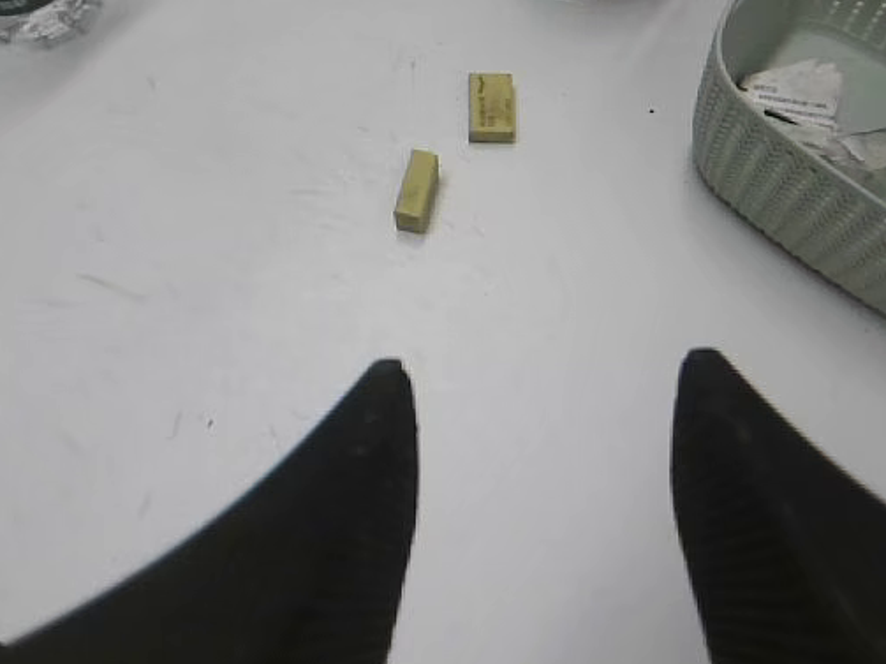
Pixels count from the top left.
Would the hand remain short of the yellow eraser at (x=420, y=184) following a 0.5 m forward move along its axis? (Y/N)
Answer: N
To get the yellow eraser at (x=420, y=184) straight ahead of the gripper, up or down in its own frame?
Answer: down
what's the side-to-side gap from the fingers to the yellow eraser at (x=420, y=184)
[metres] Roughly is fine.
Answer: 0.05 m left
